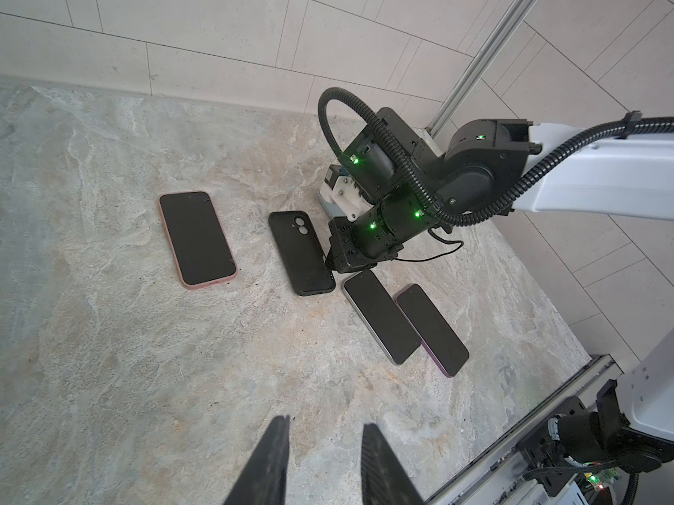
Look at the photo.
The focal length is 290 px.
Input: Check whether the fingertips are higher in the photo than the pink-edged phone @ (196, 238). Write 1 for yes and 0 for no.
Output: 0.
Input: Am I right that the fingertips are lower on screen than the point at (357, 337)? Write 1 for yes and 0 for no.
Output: 1.
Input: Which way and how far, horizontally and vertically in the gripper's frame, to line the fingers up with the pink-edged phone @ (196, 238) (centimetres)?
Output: Left: 17.5 cm / down: 6.2 cm.
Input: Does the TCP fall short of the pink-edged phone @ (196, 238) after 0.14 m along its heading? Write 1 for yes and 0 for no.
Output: 1
